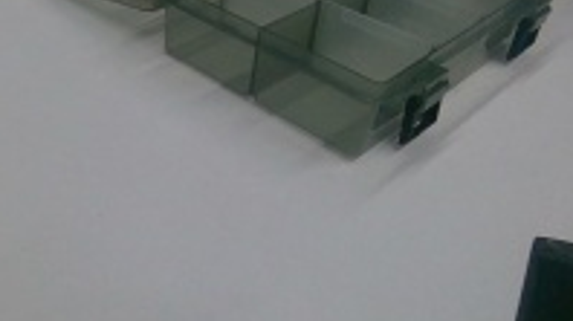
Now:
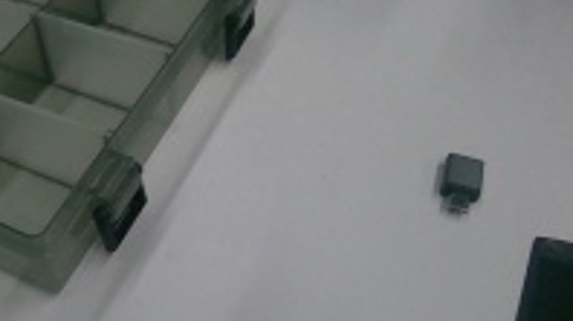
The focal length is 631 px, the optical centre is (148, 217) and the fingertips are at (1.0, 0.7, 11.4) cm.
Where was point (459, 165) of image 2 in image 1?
out of view
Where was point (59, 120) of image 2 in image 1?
[394, 31]
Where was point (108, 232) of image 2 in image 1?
[409, 125]
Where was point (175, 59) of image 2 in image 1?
[485, 24]
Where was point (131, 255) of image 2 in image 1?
[414, 155]
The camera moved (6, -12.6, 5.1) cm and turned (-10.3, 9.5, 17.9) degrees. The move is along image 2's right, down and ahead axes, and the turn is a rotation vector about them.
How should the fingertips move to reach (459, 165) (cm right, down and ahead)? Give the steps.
Match in image 1: out of view, so can't triangulate
Depth ≈ 25.4 cm
Right of the camera ≈ 12.7 cm
Down from the camera ≈ -2.1 cm
From the fingertips = (right, down, depth) - fingertips = (12.7, -2.1, 25.4) - (1.0, 0.7, 11.4) = (11.7, -2.8, 14.0) cm
Between the fingers? no
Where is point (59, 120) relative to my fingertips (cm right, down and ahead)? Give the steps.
Match in image 1: (394, 31)
Lens distortion: small
With the camera's turn undone = (394, 31) rotated by (10.3, -9.5, -17.9) degrees = (208, -143)
Shift in y = -143 - 120 = -263 px
Pixels from centre = -143 - 217 = -360 px
Depth = (focal length × move down - pixels from centre × move ahead) / shift = (631 × (-12.6) - (-360) × 5.1) / (-263) = (-7950.6 - (-1836)) / (-263) = -6114.6 / (-263) = 23.2 cm
Right of the camera = (x - centre x) × depth / focal length = (59 - 148) × 23.2 / 631 = -3.3 cm
Down from the camera = (y - centre y) × depth / focal length = (120 - 217) × 23.2 / 631 = -3.6 cm
From the fingertips = (right, down, depth) - fingertips = (-3.3, -3.6, 23.2) - (1.0, 0.7, 11.4) = (-4.3, -4.3, 11.8) cm
Between the fingers? no
